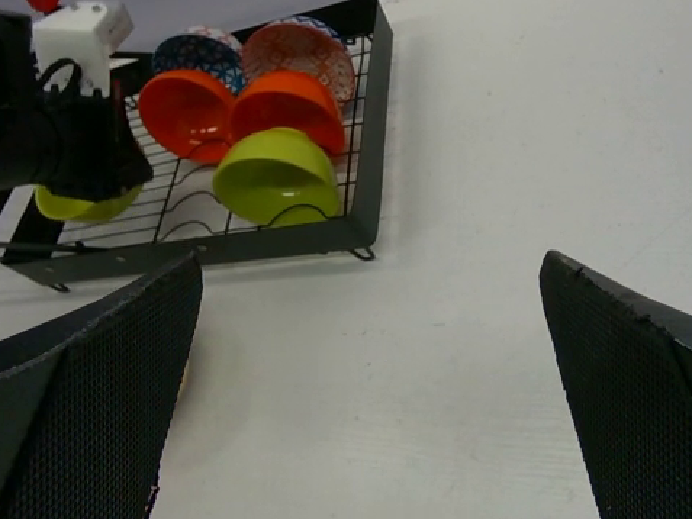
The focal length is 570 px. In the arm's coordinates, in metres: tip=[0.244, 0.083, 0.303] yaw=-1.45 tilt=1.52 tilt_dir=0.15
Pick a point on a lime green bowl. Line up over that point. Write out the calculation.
Lime green bowl: pixel (274, 177)
Spot straight below the gripper: (538, 462)
Offset right in the image ≈ -0.189 m
Offset up in the image ≈ 0.238 m
Image right, in the arm's axes = (cos(yaw), sin(yaw)) = (cos(-1.45), sin(-1.45)) = (0.121, -0.993)
Image up, in the arm's axes = (-sin(yaw), cos(yaw)) = (0.993, 0.121)
Move = offset right × image right + offset up × image up = -0.189 × (0.121, -0.993) + 0.238 × (0.993, 0.121) = (0.213, 0.216) m
Target = tip + move = (0.244, 0.083) + (0.213, 0.216) = (0.457, 0.299) m
Length of the move = √(0.213² + 0.216²) = 0.303 m
Lined up before moving (within 0.02 m)? 0.303 ≥ 0.02, so no
